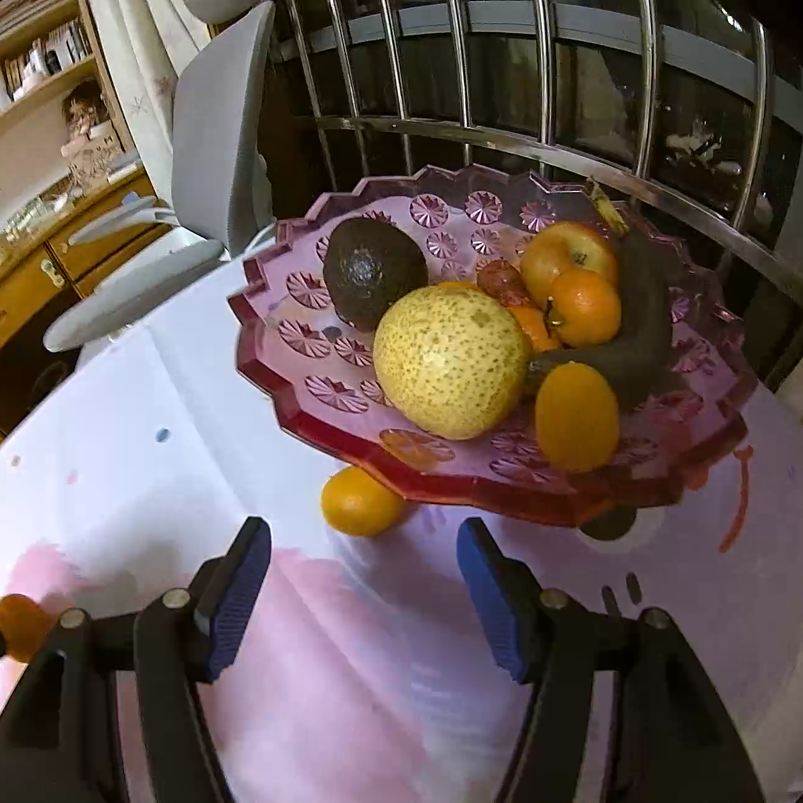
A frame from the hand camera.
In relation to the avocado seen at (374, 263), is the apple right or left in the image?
right
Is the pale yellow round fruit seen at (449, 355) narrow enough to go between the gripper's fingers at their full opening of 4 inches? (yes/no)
yes
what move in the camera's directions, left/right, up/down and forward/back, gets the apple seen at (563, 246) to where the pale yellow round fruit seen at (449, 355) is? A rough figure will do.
3 inches to the left, 3 inches down and 2 inches back
